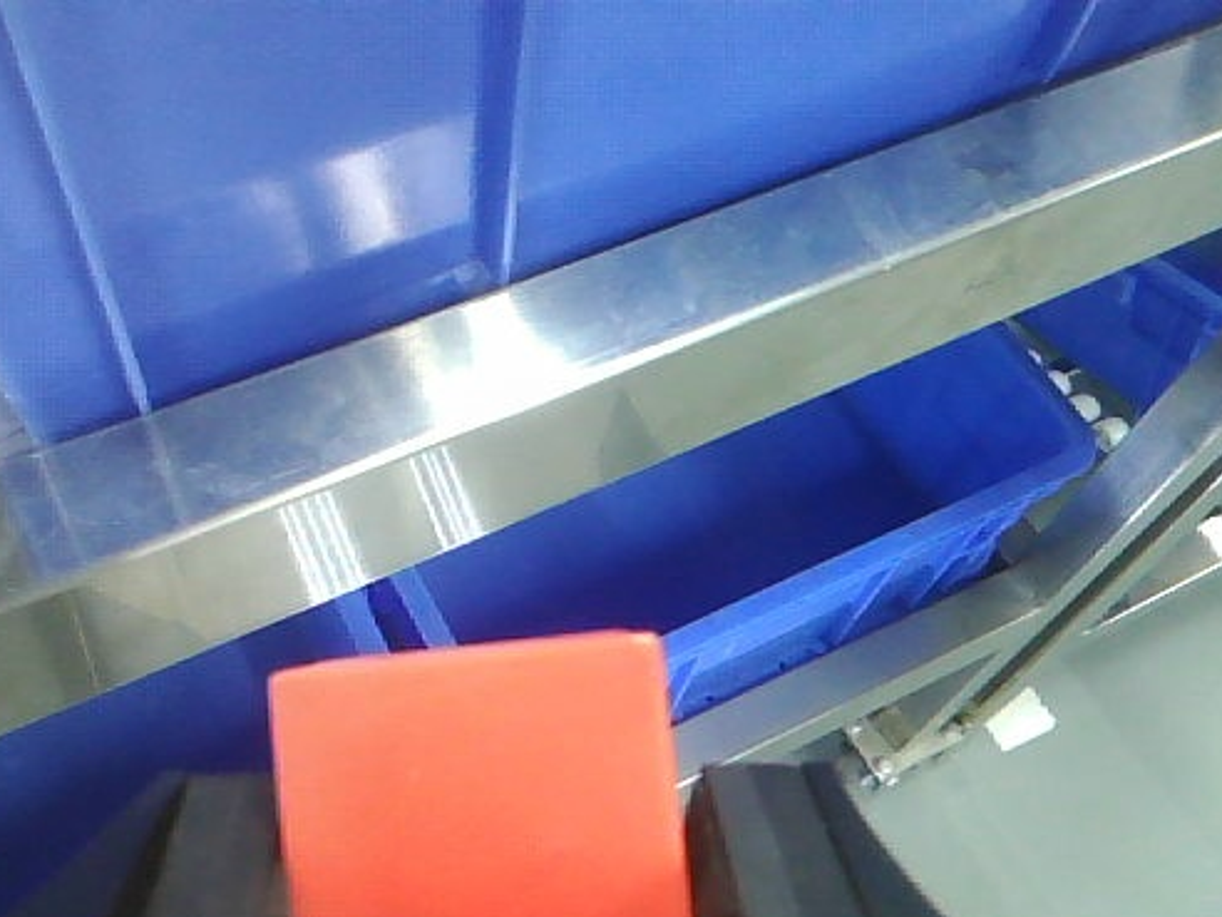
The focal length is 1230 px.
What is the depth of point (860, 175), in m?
0.358
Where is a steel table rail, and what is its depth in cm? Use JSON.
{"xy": [478, 411], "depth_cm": 31.1}
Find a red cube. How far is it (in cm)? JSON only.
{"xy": [478, 848], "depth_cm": 10.8}
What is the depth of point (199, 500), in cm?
29.5
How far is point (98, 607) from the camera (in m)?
0.298
